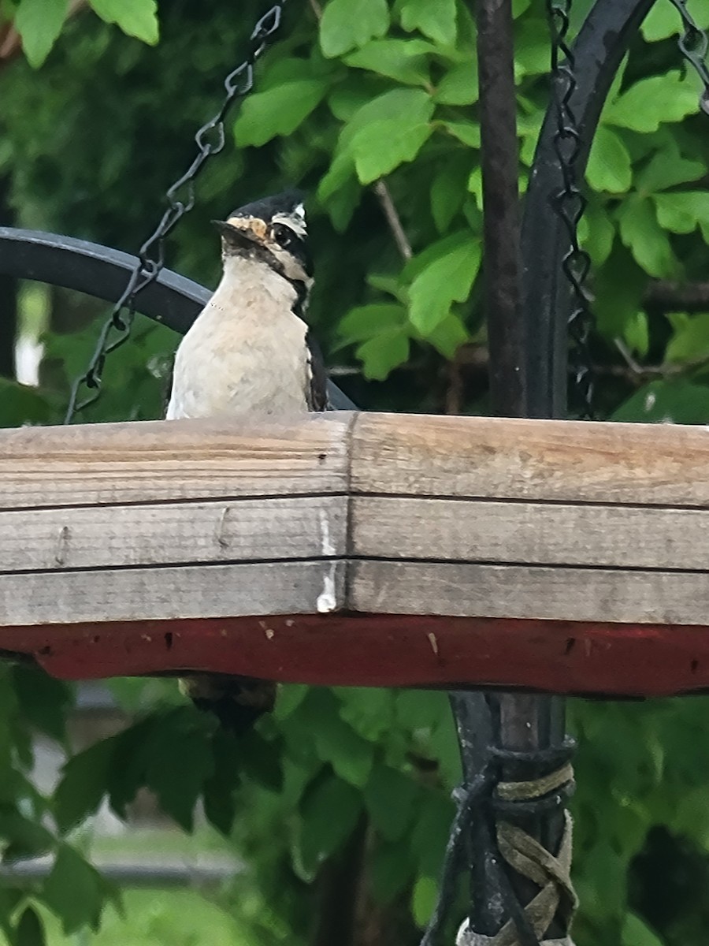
width of the downy woodpecker near (252, 369) (cm): 4
the downy woodpecker near (252, 369) major axis length (cm): 16
